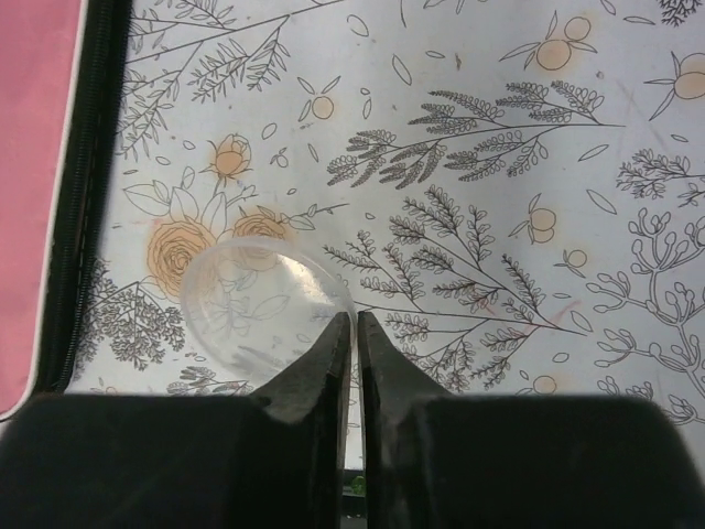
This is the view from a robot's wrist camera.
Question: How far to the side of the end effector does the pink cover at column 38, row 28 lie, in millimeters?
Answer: Looks like 135 millimeters left.

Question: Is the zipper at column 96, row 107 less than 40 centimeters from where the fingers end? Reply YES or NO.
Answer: YES.

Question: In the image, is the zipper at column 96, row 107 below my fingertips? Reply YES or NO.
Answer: NO.

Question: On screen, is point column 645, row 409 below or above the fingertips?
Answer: In the shot, point column 645, row 409 is below the fingertips.

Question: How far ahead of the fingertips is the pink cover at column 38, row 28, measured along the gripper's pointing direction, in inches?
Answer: Approximately 4.6 inches.

